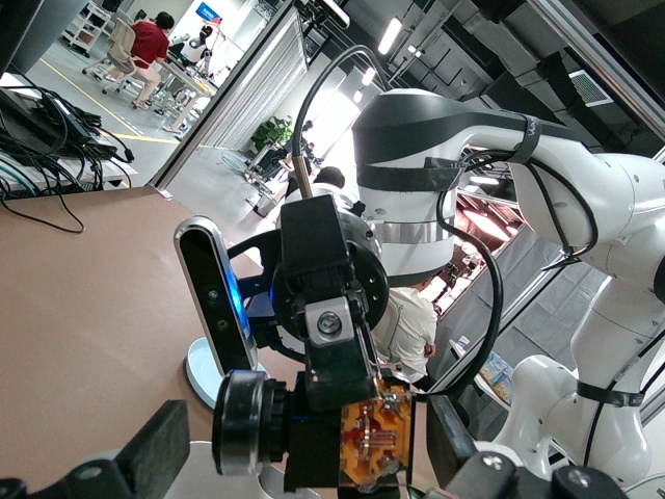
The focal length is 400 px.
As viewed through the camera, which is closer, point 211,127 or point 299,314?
point 299,314

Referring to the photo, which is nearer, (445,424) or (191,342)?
(445,424)

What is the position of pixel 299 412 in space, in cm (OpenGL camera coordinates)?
(-1.5, -6.5, -16.6)

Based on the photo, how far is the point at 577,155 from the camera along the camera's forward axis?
0.417 metres

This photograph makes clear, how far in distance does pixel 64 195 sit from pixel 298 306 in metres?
0.871

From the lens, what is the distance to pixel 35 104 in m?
0.963

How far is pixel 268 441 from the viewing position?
0.535 feet

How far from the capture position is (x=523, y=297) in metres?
1.419

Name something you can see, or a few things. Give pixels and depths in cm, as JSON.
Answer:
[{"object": "switch", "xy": [374, 437], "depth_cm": 16.5}]

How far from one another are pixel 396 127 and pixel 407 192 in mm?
59

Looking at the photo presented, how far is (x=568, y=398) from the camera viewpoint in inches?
25.51

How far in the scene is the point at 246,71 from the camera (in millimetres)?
1192

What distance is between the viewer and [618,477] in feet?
1.849

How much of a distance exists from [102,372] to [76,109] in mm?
859

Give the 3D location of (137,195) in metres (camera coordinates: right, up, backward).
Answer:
(-0.551, 0.162, -1.115)

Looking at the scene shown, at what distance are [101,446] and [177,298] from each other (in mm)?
394

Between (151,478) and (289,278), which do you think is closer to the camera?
(151,478)

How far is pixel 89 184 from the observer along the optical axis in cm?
99.3
